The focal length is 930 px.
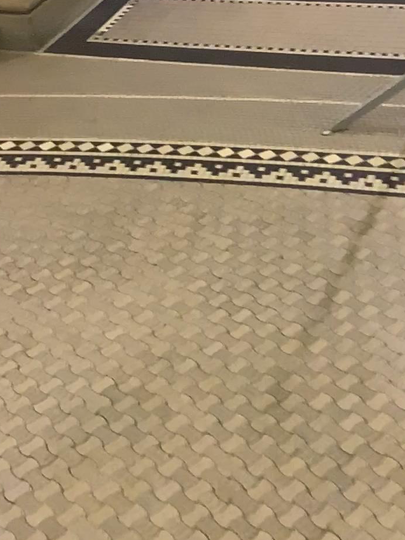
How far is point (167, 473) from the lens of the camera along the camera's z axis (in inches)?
67.3

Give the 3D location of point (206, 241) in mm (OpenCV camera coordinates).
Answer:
(11, -71, 2317)

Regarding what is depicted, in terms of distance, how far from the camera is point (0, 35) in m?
3.41

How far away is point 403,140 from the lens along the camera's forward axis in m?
2.63

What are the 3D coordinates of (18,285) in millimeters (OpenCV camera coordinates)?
(-441, 36, 2235)

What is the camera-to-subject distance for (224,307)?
6.86 ft

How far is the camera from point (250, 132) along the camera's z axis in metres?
2.76

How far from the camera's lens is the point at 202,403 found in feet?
6.06

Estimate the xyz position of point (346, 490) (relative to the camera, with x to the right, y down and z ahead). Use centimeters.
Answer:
(25, 39, 164)

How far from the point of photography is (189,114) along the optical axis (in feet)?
9.51

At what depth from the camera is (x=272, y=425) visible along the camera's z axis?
1.78 meters

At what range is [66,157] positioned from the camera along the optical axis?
2.73 m
